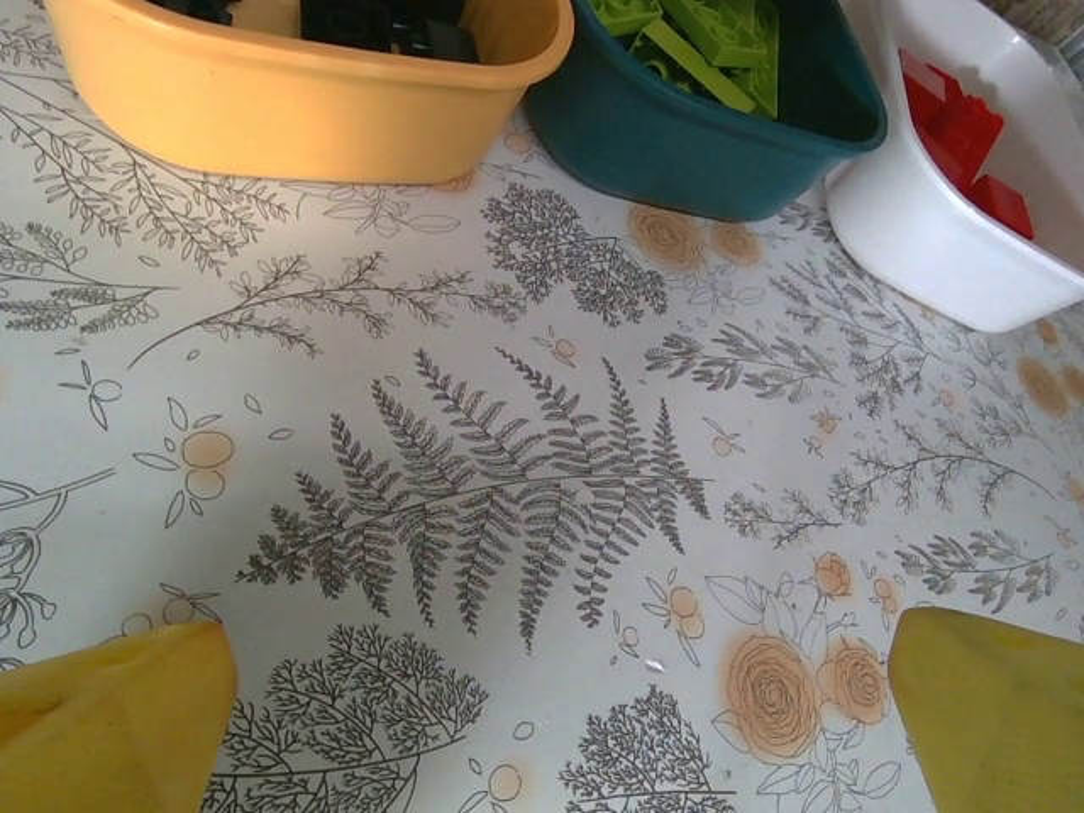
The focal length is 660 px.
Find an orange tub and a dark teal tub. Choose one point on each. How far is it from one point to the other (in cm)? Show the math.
Orange tub: pixel (243, 100), depth ≈ 17.8 cm
Dark teal tub: pixel (641, 139), depth ≈ 25.9 cm
Offset across the image ≈ 12.2 cm
Depth offset = 25.9 - 17.8 = 8.1 cm
Straight-line distance = √(offset across the image² + depth offset²) = √(12.2² + 8.1²) = 14.6 cm
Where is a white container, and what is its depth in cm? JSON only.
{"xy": [901, 219], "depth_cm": 32.0}
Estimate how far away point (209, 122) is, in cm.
18.4
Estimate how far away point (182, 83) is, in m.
0.169
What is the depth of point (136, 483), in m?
0.170
